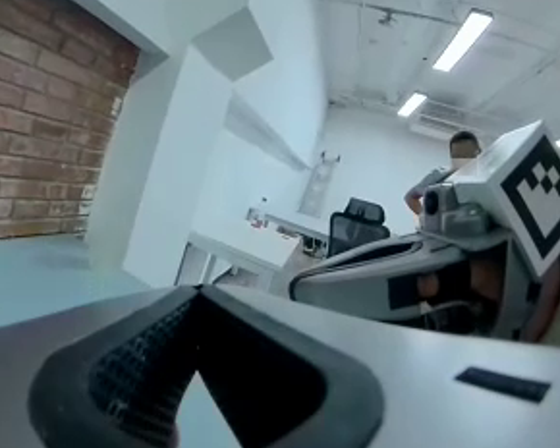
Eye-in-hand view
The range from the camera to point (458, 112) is 492.5 centimetres.
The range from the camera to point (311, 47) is 268.6 centimetres.
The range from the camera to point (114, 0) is 46.9 centimetres.
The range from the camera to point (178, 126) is 86.7 centimetres.
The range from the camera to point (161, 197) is 92.5 centimetres.
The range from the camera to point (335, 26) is 306.2 centimetres.
